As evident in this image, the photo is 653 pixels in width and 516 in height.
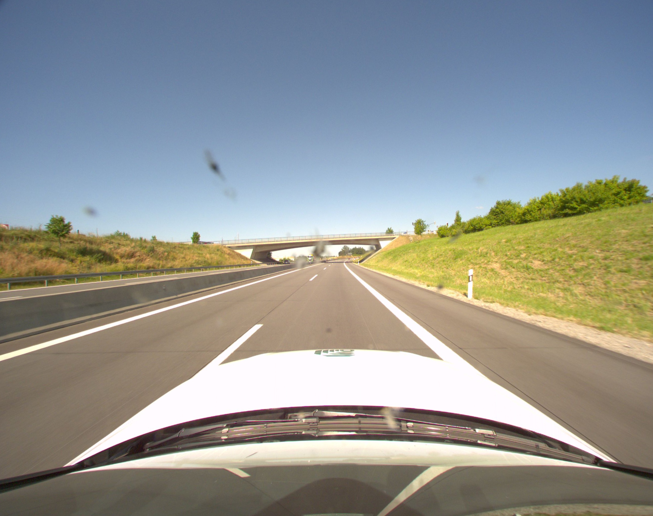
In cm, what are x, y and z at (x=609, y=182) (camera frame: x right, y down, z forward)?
(1902, -497, 1671)

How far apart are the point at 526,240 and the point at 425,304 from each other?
13298 millimetres

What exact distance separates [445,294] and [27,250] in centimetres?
3472

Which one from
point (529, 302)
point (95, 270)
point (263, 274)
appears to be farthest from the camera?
point (95, 270)

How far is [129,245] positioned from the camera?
34094mm

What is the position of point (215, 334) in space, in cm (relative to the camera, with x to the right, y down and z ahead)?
(-235, 157, 497)

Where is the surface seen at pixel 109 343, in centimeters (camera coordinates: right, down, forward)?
(-406, 157, 447)

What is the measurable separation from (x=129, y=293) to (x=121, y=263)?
28762 millimetres

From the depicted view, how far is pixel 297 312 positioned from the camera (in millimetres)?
6890

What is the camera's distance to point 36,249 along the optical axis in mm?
23077

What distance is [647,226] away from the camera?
33.1 ft

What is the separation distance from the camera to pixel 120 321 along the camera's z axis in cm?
616

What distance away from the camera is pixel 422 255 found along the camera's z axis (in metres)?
33.1

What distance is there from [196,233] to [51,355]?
71.2 meters

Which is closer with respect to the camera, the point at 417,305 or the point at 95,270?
the point at 417,305

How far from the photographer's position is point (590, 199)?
16477 mm

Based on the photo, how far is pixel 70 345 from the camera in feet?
14.8

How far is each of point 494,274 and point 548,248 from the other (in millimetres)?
2891

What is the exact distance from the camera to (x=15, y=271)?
62.0 ft

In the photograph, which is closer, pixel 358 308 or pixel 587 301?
pixel 358 308

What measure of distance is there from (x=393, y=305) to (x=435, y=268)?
690 inches

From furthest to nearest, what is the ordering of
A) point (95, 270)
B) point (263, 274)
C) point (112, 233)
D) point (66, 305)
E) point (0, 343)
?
1. point (112, 233)
2. point (95, 270)
3. point (263, 274)
4. point (66, 305)
5. point (0, 343)

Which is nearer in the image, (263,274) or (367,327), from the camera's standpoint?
(367,327)
